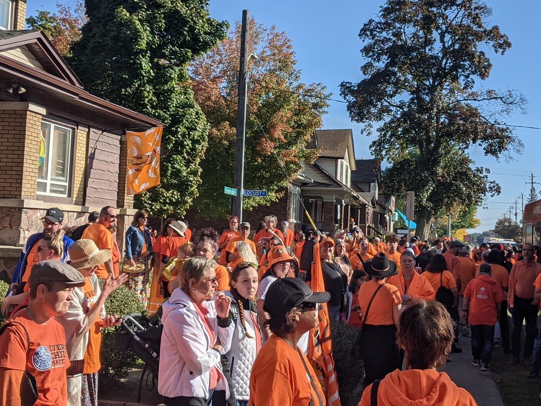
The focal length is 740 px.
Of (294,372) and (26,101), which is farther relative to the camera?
(26,101)

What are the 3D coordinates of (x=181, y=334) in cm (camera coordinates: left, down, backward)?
(53, 80, -459)

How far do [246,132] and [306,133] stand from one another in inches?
109

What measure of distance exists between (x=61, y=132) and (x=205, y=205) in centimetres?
1486

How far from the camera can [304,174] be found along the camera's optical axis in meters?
40.6

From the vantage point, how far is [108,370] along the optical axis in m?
8.64

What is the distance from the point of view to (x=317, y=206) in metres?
47.4

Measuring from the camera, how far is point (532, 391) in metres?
10.6

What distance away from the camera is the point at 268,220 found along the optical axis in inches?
469

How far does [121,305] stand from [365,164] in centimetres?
6816

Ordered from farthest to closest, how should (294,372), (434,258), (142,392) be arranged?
(434,258), (142,392), (294,372)

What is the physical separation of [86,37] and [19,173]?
10134 mm

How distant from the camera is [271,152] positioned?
1212 inches

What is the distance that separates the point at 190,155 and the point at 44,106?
984 cm

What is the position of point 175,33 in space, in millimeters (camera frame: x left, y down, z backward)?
(3081, -5544, -24466)

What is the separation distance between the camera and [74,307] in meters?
5.07

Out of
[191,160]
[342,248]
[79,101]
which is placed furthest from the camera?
[191,160]

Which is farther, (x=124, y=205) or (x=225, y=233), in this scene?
(x=124, y=205)

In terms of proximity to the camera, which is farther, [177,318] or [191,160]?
[191,160]

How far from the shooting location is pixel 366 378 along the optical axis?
8.67m

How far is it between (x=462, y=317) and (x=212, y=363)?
1688 cm

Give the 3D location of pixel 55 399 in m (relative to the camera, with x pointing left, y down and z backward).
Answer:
(1.08, 0.99, -3.90)

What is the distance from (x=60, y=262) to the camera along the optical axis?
12.6ft
